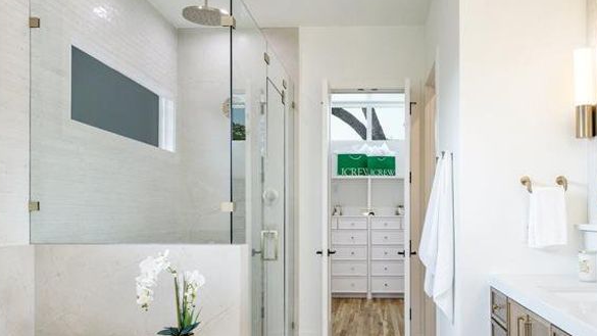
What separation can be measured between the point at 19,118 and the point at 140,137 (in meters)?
0.54

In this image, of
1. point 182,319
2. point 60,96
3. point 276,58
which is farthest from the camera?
point 276,58

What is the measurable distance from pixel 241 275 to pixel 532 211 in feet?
5.05

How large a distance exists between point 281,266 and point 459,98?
75.3 inches

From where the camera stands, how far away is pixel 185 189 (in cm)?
263

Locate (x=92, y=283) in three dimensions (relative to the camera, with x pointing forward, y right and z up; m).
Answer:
(2.53, -1.04, -0.60)

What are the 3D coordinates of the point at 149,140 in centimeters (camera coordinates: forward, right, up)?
(273, -79, 14)

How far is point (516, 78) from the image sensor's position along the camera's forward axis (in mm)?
2507

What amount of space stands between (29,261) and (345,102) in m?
5.38

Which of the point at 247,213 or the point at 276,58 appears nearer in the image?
the point at 247,213

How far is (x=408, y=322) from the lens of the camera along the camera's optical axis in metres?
3.74

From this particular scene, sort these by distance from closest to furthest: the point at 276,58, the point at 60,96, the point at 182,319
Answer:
the point at 182,319
the point at 60,96
the point at 276,58

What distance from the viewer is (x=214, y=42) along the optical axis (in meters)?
2.73

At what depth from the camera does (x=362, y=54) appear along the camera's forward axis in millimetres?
4379

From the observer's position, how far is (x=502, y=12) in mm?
2554

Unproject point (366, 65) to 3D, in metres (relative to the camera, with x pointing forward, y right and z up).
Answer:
(4.36, 0.64, 0.91)

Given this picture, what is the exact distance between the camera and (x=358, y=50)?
14.4ft

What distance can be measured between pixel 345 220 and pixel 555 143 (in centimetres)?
460

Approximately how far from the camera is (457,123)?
2595 mm

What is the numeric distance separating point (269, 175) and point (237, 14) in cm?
107

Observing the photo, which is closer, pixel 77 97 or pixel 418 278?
pixel 77 97

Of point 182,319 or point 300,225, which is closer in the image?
point 182,319

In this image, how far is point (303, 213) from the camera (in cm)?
432
